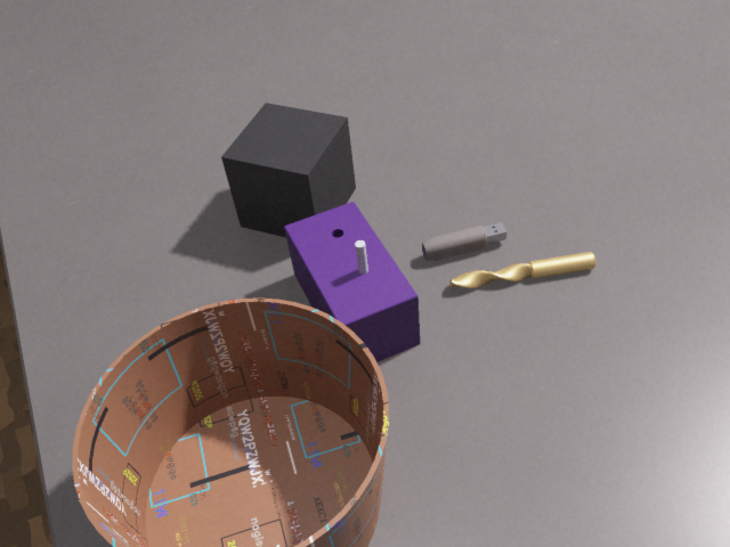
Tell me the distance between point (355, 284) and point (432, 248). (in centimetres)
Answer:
6.6
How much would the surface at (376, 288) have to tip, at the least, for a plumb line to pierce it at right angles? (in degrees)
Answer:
0
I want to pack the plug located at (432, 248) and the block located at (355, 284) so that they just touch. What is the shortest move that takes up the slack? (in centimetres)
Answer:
2.8
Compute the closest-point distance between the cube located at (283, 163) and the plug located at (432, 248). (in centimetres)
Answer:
5.7
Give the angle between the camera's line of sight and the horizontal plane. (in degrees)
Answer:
47
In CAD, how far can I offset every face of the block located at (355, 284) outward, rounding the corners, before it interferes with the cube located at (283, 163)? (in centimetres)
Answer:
1.4
